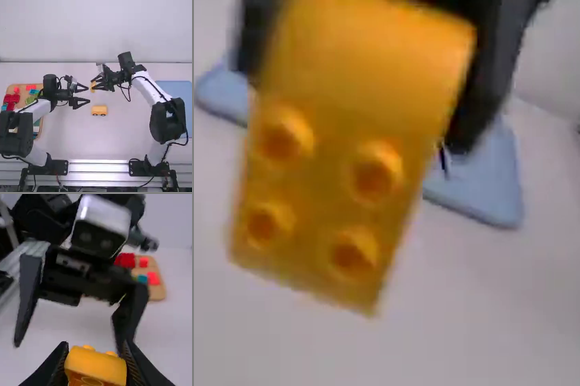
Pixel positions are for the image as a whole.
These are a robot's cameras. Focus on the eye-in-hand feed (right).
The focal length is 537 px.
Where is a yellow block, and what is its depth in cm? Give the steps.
Location: (345, 160)
Opposite edges: (251, 108), (425, 170)
Apparent size = √((425 - 251)² + (170 - 108)²) = 185 px
Actual size ≈ 3.0 cm
Depth = focal length · actual size / apparent size = 537 · 3.0 / 185 = 8.7 cm
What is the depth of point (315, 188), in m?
0.088
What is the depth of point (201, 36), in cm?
69.1
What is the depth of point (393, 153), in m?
0.084
